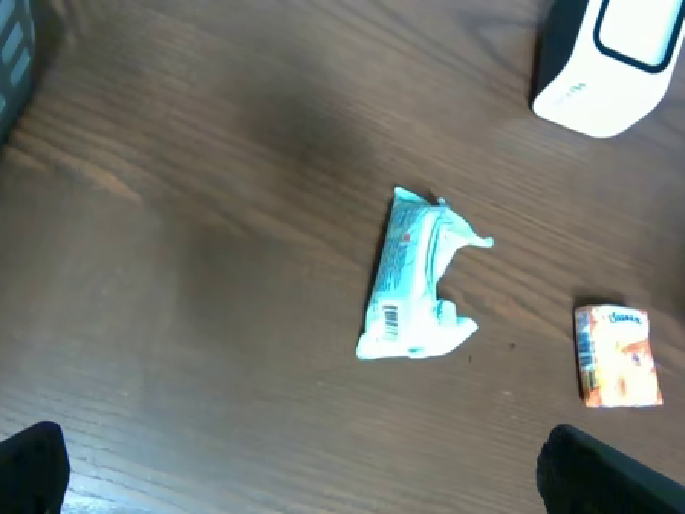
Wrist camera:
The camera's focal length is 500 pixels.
The fingertips would draw even with the green wrapper near <418, 283> after a forward move of 23 centimeters.
To line up with the green wrapper near <418, 283>, the gripper must shift right.
